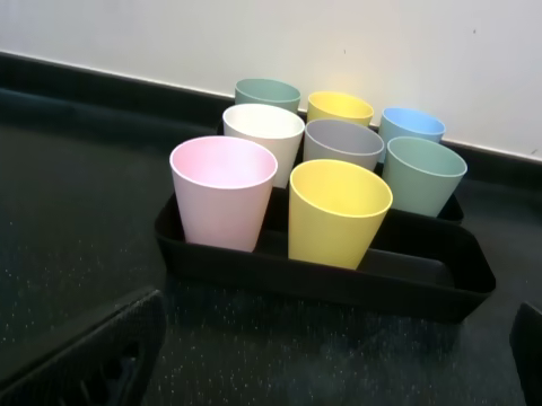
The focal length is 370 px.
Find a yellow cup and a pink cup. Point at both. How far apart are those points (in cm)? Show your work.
Yellow cup: pixel (341, 195), depth ≈ 31.1 cm
Pink cup: pixel (223, 165), depth ≈ 30.4 cm
Offset across the image ≈ 10.2 cm
Depth offset = 31.1 - 30.4 = 0.7 cm
Distance = sqrt(offset across the image^2 + depth offset^2) = sqrt(10.2^2 + 0.7^2) = 10.2 cm
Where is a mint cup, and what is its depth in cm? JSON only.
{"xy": [438, 164], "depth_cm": 38.9}
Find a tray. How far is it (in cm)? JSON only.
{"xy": [409, 261], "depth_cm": 35.1}
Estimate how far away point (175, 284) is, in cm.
27.9
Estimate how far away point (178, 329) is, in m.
0.25
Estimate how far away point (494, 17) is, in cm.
45.6
